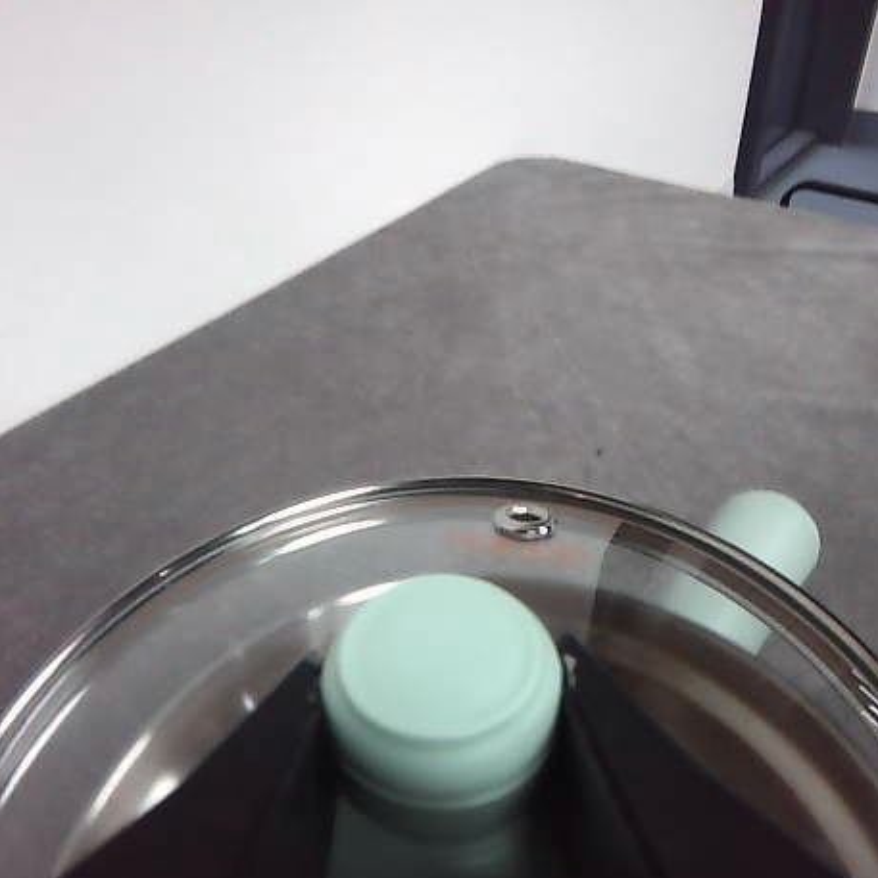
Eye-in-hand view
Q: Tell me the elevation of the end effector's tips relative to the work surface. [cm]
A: 19.5 centimeters
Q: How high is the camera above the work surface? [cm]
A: 30.0 centimeters
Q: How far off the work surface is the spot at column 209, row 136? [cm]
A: 11.5 centimeters
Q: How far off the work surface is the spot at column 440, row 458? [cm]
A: 0.0 centimeters
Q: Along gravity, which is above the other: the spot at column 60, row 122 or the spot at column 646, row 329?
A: The spot at column 60, row 122
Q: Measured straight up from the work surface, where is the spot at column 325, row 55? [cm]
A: 13.9 centimeters
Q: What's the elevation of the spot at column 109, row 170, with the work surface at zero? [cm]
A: 11.7 centimeters
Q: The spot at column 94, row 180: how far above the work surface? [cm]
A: 11.5 centimeters
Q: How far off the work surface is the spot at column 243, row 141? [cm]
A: 10.4 centimeters
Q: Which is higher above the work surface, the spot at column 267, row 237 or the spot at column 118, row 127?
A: The spot at column 118, row 127
